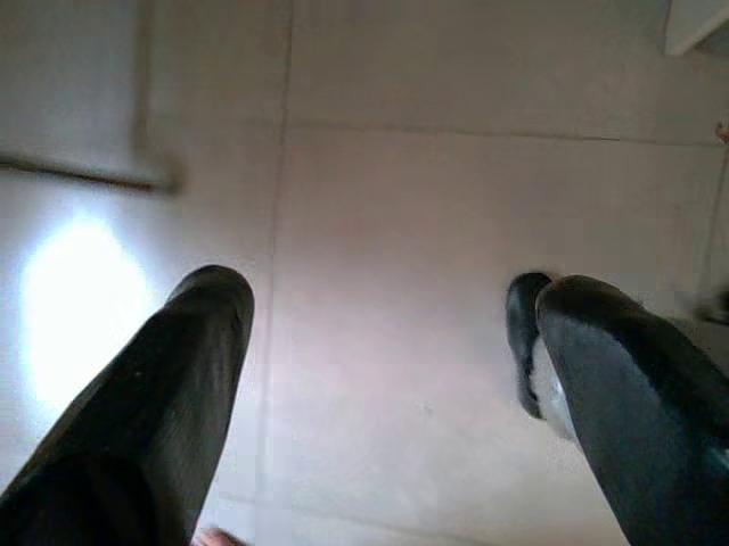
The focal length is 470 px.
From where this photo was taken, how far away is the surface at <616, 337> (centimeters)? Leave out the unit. 7
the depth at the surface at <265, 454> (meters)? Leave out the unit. 0.69
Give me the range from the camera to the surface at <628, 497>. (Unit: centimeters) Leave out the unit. 7
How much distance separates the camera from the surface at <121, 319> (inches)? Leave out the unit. 28
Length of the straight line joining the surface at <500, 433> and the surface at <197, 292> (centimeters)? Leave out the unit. 64
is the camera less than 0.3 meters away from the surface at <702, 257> no
